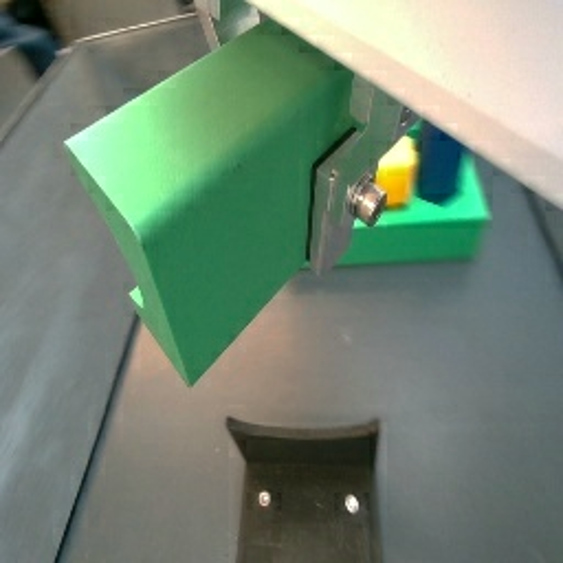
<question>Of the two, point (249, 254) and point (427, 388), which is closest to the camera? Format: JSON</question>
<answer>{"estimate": "point (249, 254)"}</answer>
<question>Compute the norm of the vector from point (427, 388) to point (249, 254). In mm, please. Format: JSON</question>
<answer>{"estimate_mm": 292}</answer>
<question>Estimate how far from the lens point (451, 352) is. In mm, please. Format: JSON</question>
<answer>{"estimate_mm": 348}</answer>
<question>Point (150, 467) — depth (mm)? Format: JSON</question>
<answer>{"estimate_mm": 345}</answer>
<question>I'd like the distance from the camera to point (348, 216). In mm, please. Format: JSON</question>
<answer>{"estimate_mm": 121}</answer>
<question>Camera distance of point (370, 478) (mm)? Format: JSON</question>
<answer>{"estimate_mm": 299}</answer>
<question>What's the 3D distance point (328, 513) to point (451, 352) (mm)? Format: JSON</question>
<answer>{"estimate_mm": 174}</answer>
